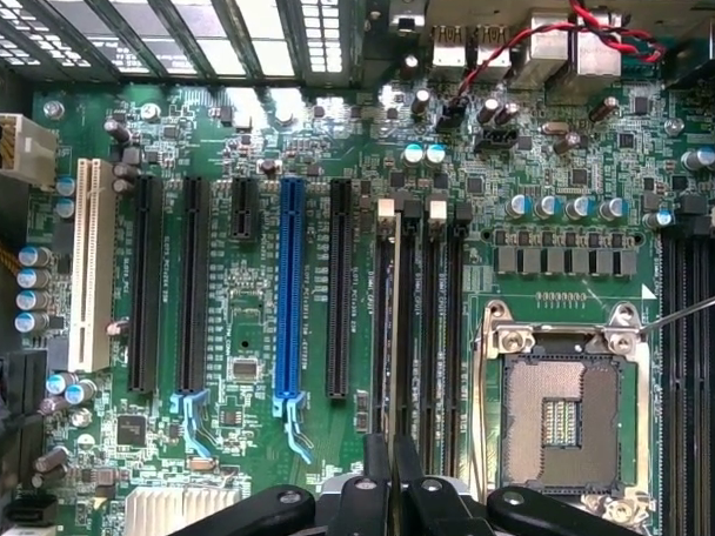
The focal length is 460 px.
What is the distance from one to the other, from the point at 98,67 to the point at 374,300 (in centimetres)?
14.9

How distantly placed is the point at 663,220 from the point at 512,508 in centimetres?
15.7

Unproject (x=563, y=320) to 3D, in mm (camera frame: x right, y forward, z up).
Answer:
(89, 199, -23)

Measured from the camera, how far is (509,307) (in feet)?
0.651

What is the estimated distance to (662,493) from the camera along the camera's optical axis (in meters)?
0.195

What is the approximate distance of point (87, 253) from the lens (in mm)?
183

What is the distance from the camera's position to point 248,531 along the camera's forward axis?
8.0 cm

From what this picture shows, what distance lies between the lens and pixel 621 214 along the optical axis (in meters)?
0.194

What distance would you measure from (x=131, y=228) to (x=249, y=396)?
0.088 m

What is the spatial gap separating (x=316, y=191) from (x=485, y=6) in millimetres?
96

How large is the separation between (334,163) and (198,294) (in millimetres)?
81

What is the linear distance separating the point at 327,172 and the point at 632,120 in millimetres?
136

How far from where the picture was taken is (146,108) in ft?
0.661

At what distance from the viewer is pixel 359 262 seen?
0.653 feet

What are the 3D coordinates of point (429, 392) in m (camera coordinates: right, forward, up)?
(0.031, 0.195, -0.052)

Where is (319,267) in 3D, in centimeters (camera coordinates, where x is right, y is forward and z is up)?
(-1.6, 19.9, 0.0)

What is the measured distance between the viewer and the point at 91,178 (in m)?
0.184

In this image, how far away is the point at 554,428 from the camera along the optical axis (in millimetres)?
195
